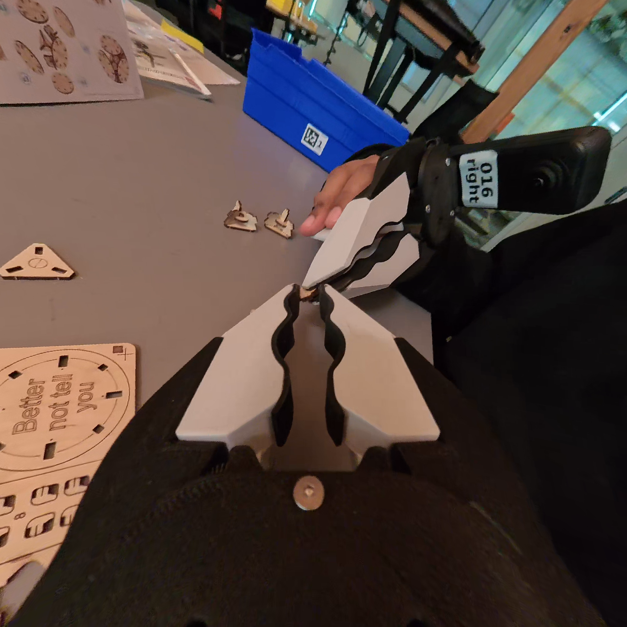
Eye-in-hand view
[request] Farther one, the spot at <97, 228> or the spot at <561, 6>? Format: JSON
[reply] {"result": "spot at <561, 6>"}
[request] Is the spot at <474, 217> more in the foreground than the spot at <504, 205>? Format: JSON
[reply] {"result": false}
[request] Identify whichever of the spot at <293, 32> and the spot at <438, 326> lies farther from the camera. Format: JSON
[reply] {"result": "spot at <293, 32>"}
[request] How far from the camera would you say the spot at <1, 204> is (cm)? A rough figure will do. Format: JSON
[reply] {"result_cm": 16}
